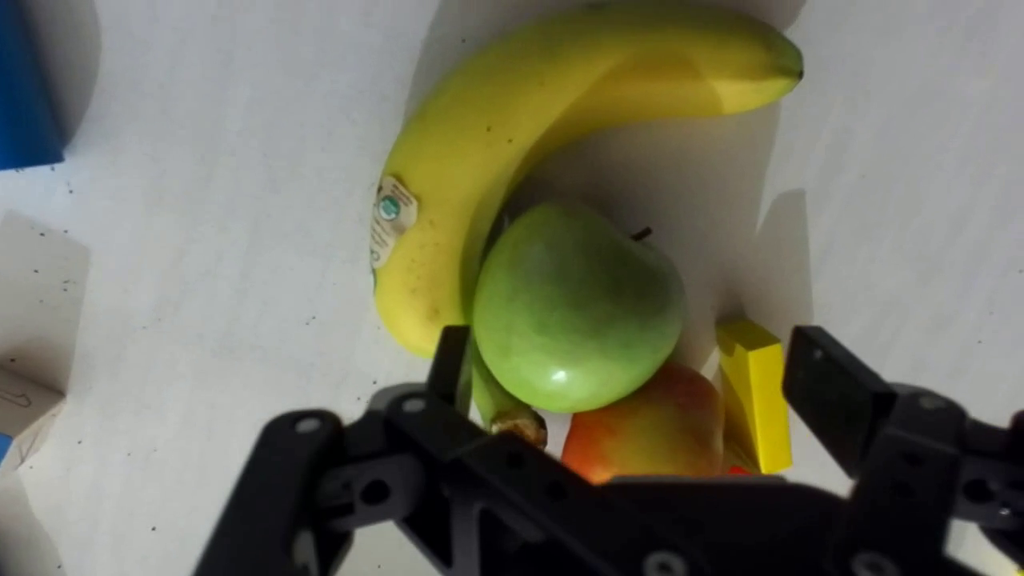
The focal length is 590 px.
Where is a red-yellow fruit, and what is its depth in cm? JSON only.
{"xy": [651, 427], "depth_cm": 20.0}
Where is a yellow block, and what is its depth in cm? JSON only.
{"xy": [763, 392], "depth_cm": 23.9}
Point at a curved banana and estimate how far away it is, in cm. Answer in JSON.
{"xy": [495, 136], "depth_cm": 18.6}
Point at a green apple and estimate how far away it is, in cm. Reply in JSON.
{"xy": [580, 309], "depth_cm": 18.2}
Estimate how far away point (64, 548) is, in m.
0.24
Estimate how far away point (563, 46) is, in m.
0.18
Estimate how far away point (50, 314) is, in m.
0.22
